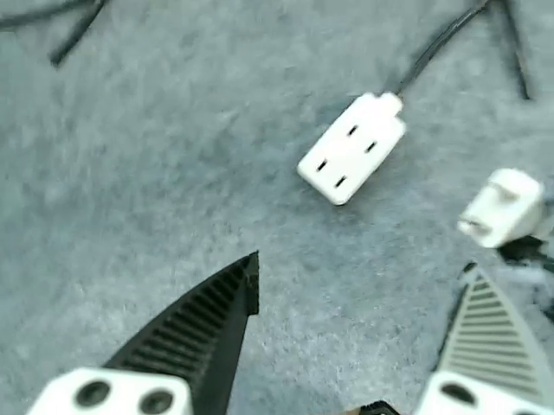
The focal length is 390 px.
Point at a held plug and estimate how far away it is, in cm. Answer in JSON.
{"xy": [504, 208], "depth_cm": 12.4}
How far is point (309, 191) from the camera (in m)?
0.209
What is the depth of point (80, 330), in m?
0.234
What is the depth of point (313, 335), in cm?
22.1
